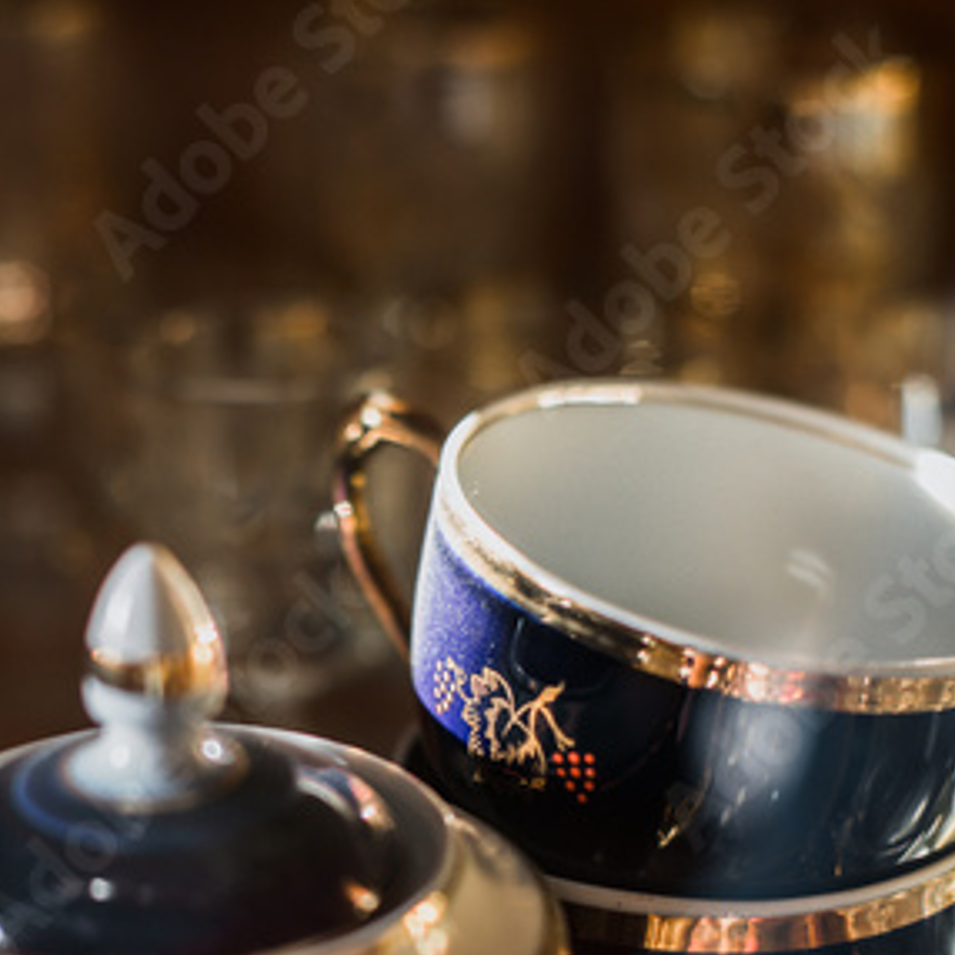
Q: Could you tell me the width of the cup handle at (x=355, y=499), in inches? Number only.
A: 0.7
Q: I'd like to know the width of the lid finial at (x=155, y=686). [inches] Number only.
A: 0.8
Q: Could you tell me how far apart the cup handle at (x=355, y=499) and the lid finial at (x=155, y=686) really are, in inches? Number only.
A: 4.8
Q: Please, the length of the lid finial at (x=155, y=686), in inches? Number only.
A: 1.4
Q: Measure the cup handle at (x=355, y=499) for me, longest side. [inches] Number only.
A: 1.7
